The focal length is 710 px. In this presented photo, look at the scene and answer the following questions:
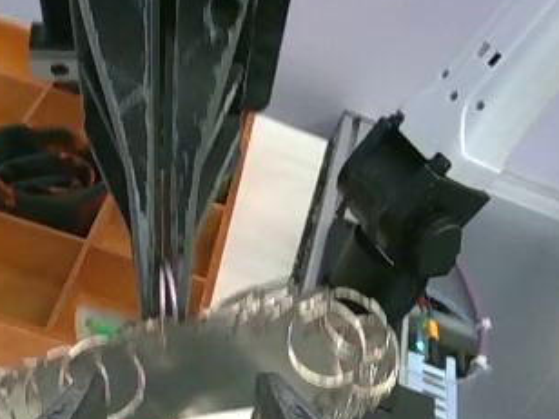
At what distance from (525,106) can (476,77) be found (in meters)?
0.033

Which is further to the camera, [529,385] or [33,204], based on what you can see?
[529,385]

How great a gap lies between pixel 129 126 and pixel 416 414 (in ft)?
1.246

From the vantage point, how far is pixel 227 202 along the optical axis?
21.21 inches

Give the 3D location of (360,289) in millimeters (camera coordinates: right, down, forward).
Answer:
(57, 58, 517)

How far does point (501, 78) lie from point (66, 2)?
295 mm

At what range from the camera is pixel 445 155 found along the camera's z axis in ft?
1.469

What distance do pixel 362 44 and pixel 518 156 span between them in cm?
20.7

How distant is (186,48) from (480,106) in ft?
1.008

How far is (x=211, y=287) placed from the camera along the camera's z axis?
18.26 inches

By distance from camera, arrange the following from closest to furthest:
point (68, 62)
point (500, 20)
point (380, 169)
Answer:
1. point (68, 62)
2. point (500, 20)
3. point (380, 169)

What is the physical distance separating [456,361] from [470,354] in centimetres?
1.5

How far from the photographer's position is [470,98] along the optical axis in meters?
0.444

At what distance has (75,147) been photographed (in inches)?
19.62

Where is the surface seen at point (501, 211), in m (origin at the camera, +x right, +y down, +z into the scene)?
(0.225, 0.004, 0.762)

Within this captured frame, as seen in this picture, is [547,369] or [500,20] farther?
[547,369]

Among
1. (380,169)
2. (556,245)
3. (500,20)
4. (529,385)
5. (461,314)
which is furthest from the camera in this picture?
(556,245)

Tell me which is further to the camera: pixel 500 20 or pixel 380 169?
pixel 380 169

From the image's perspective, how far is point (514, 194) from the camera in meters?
0.793

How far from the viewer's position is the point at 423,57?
77.4cm

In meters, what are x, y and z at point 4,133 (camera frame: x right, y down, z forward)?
(-0.185, -0.052, 0.466)

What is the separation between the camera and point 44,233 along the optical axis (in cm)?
44.9

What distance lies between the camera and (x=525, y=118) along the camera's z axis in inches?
17.57
